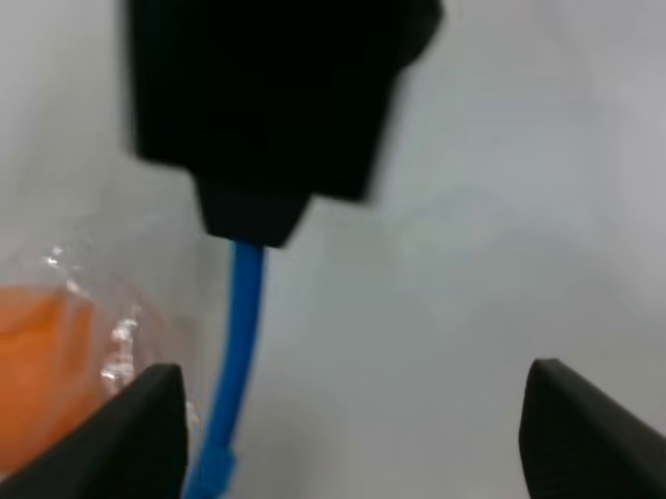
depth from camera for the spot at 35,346 around 0.259m
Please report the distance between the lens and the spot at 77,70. around 0.379m
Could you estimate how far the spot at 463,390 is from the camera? around 0.228m
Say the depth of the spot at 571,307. around 0.222m
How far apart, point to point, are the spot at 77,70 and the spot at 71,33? around 0.031m
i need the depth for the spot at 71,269 around 0.328m
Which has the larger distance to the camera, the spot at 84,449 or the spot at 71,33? the spot at 71,33
